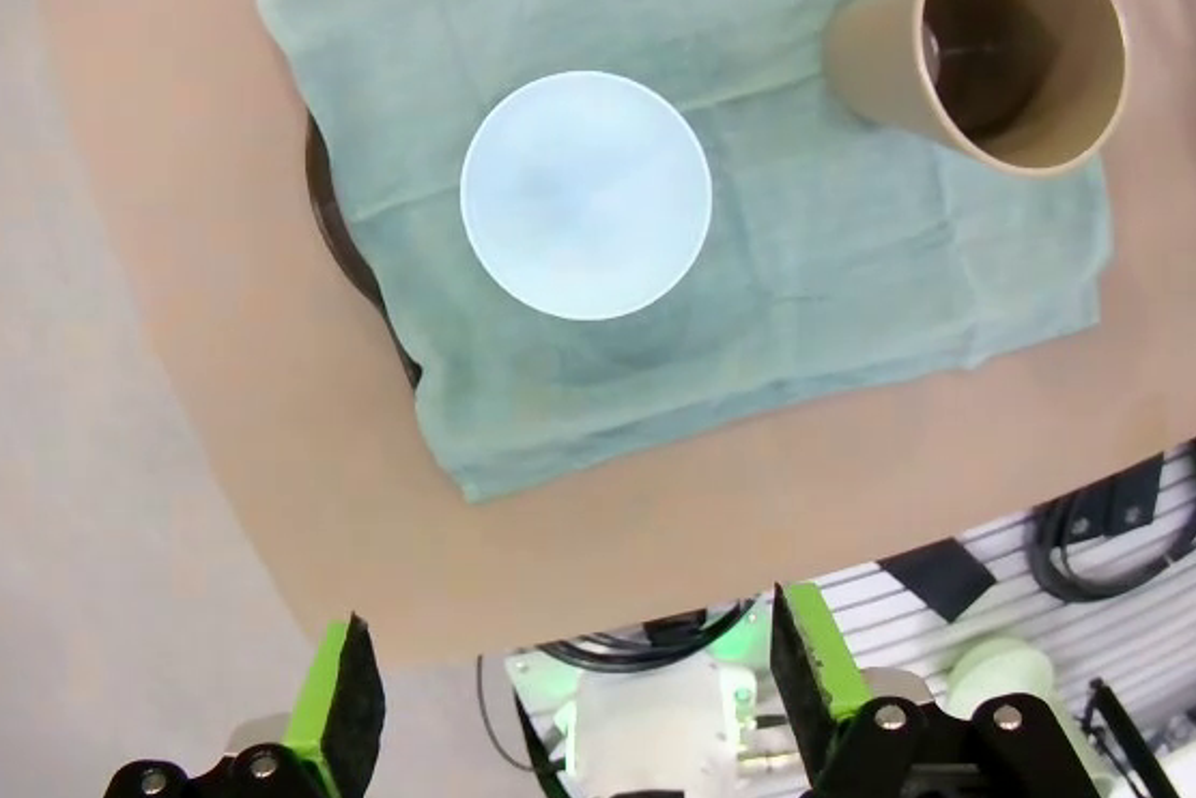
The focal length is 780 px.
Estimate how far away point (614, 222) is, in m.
0.369
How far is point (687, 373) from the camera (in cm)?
42.0
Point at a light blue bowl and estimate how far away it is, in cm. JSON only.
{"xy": [586, 188], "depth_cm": 36.5}
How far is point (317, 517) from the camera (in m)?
0.480
